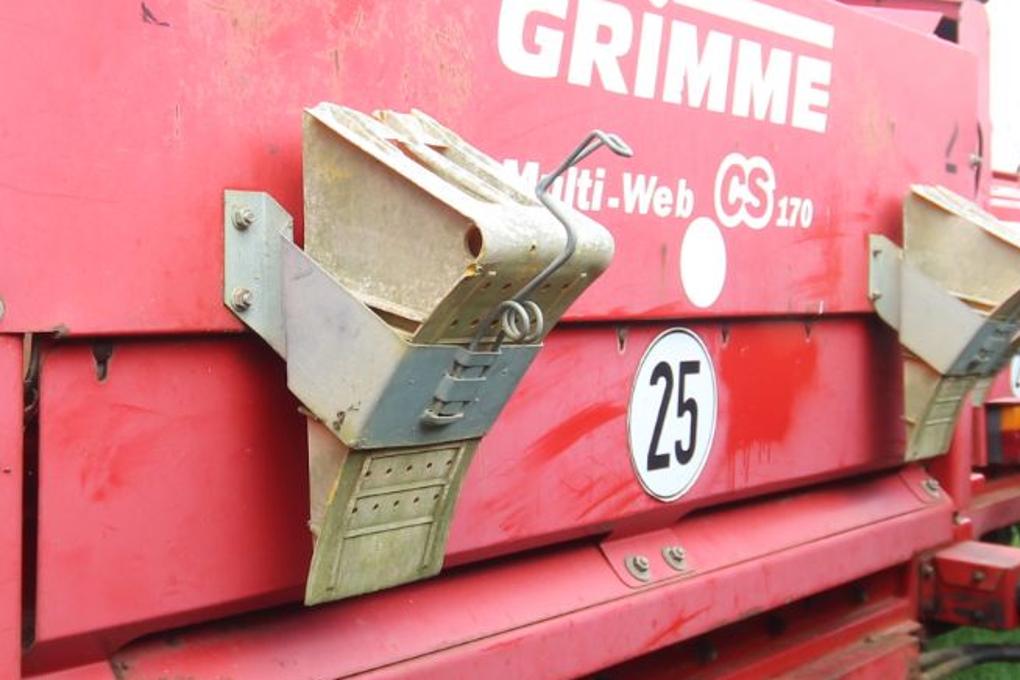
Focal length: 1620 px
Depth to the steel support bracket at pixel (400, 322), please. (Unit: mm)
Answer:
1409
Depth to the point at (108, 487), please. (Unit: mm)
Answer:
1391
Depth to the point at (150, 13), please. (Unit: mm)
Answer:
1412
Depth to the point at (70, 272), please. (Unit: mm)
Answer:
1346
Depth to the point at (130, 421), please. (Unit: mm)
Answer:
1411
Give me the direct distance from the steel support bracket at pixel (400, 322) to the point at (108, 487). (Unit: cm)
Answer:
28.8
